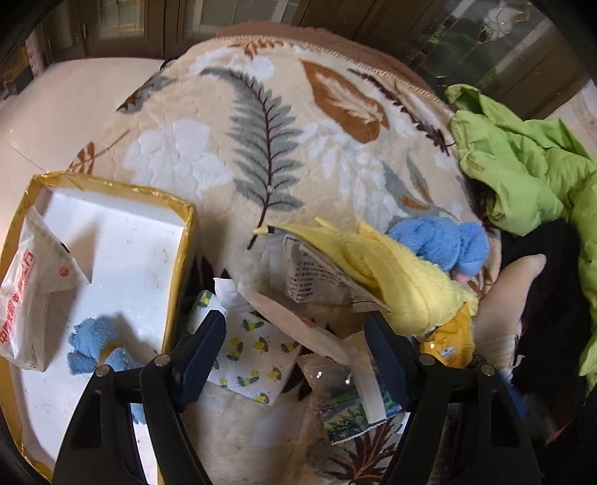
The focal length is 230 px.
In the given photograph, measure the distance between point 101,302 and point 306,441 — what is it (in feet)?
0.622

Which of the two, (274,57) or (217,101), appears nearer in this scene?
(217,101)

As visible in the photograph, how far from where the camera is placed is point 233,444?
0.123 m

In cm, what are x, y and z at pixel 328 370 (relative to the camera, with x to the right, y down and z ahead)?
(2.1, 7.9, 13.8)

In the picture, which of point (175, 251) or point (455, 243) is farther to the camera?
point (455, 243)

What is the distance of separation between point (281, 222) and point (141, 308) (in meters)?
0.124

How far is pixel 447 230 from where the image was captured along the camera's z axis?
0.580 ft

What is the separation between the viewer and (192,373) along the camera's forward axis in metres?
0.070

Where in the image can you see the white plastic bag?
[31, 299]

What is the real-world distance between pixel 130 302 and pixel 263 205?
126 mm

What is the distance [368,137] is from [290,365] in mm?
241

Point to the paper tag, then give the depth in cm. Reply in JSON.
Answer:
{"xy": [317, 276], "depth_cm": 14.2}

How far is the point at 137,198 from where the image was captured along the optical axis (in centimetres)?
11.6

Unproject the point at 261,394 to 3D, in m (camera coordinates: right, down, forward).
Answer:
(-0.022, 0.091, 0.125)

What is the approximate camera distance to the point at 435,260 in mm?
184

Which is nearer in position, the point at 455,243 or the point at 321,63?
the point at 455,243

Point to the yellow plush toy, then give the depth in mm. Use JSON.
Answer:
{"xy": [407, 283], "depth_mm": 134}

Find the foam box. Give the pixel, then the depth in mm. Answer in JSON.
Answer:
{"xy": [112, 239], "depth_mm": 132}

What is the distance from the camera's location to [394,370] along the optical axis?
0.072m

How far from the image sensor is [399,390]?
66 mm

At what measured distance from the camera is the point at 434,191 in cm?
25.9
